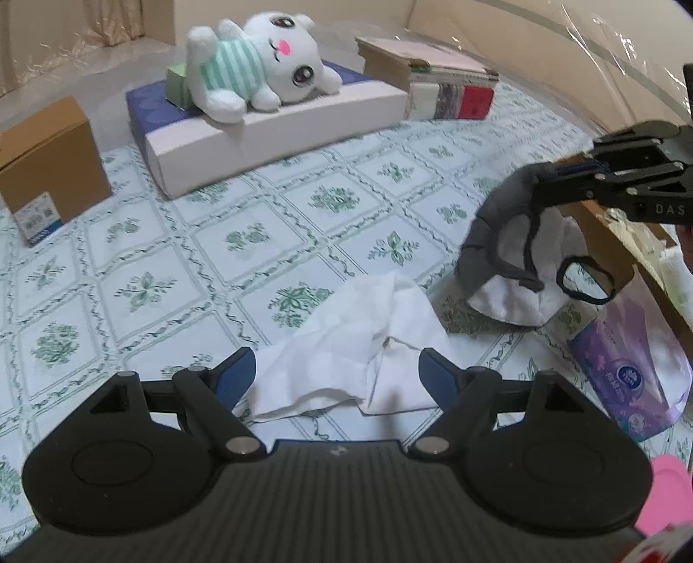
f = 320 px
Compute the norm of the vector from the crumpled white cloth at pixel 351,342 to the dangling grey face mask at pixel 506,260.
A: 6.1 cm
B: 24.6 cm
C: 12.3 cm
C: 12.3 cm
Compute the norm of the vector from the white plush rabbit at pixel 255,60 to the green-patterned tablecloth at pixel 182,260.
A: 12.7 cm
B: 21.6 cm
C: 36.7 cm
B: 21.6 cm
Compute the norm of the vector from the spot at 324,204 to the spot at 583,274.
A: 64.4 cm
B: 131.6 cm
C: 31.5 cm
C: 31.5 cm
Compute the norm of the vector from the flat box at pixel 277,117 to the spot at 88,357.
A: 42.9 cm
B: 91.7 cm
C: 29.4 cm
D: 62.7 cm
C: 29.4 cm
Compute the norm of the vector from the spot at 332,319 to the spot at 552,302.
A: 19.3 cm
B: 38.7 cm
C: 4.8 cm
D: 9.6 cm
A: 19.3 cm
